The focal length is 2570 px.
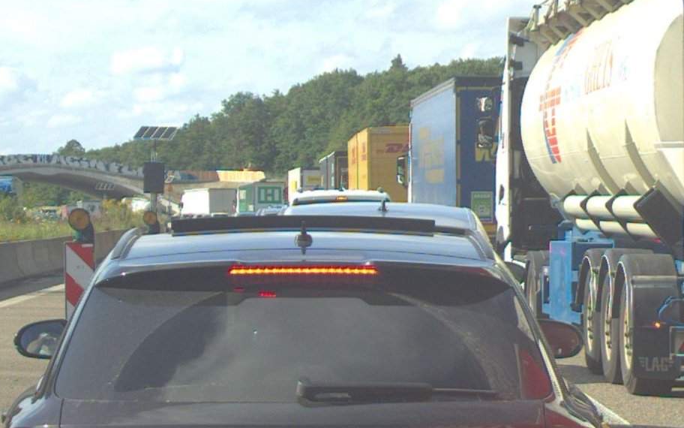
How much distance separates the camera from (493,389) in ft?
21.9

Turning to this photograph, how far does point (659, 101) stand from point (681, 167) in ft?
2.58

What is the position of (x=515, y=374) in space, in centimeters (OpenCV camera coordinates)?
(44, 41, 657)

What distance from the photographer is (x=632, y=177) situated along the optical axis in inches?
919

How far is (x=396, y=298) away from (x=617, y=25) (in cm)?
1914

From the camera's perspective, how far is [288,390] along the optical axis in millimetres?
6508

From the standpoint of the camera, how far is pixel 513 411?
6538 mm

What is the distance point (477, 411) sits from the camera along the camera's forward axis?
6.57m

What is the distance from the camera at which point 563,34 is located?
98.5 feet

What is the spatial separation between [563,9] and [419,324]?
22628 mm

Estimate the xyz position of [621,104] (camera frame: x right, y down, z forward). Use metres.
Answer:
(2.47, -0.96, 22.69)

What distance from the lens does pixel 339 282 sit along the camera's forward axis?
697 cm

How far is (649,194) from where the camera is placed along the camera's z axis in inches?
880

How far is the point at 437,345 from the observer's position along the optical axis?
6.57 metres

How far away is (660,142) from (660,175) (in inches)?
10.5

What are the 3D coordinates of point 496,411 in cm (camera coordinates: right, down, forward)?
(40, 50, 659)

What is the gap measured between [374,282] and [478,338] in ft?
1.43

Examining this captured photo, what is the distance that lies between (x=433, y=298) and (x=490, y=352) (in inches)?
9.3
